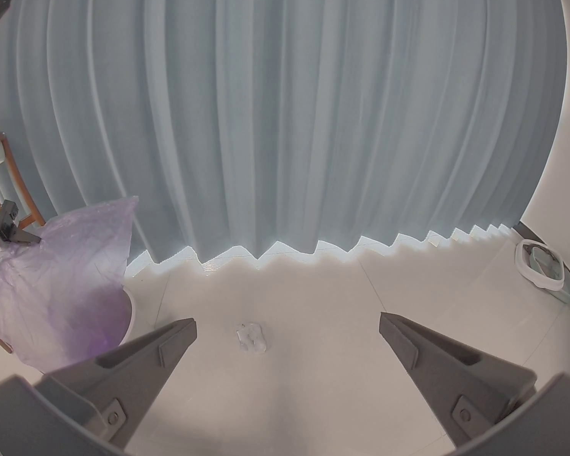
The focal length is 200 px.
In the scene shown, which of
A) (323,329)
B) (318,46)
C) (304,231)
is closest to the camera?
(318,46)

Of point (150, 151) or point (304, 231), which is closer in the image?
point (150, 151)

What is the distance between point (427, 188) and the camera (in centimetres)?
65.4

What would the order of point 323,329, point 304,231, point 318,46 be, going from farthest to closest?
1. point 304,231
2. point 323,329
3. point 318,46

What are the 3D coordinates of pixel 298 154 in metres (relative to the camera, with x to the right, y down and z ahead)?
(0.040, -0.216, 0.560)

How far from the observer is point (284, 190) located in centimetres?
65.8

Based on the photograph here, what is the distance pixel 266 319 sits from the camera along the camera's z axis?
0.575 metres

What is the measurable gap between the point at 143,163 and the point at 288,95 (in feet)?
1.546

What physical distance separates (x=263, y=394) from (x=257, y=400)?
0.071 feet

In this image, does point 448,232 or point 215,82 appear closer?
point 215,82

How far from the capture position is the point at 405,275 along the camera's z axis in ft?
2.231

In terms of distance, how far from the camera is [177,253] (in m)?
0.761

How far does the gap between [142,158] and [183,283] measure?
17.74 inches

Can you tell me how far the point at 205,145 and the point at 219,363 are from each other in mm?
609

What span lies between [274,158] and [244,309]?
48.4cm

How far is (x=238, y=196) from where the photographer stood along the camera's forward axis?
63.6 centimetres

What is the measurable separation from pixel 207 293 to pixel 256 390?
352 millimetres

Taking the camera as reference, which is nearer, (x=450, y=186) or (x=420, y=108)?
(x=420, y=108)

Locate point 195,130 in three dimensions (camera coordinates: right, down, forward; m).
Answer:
(-0.245, -0.265, 0.476)

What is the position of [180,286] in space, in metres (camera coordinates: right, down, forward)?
(-0.383, 0.215, 0.655)

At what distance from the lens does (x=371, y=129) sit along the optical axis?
0.501 metres

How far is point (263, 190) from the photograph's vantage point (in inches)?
24.03

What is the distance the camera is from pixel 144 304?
580 millimetres
